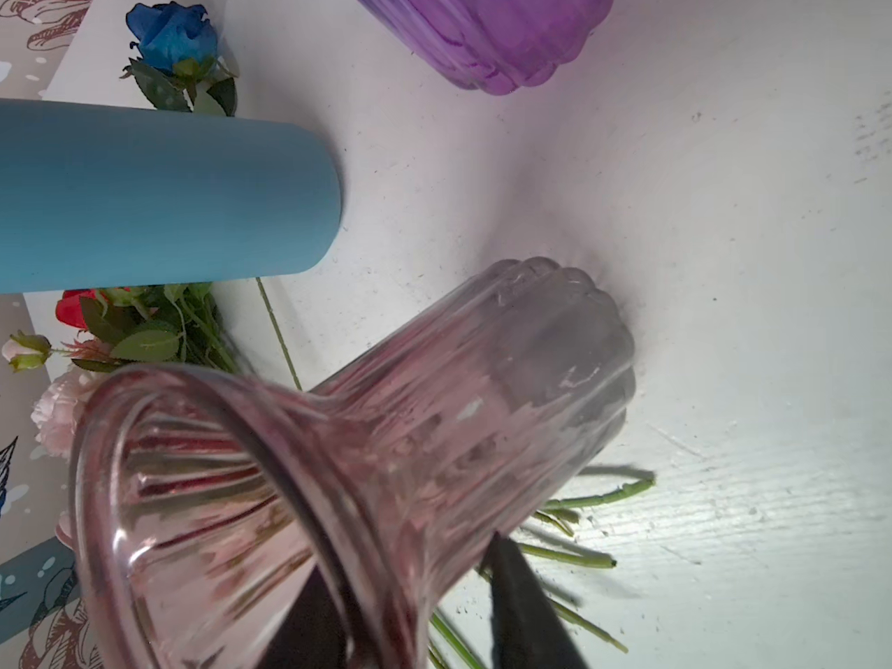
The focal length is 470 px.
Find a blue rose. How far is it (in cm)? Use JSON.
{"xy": [173, 31], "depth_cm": 34.2}
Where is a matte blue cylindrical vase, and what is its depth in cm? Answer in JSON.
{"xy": [1, 193], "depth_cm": 18.0}
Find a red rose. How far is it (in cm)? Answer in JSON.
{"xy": [70, 307], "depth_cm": 41.2}
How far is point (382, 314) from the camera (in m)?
0.326
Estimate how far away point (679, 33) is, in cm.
21.3
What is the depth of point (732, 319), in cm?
21.7
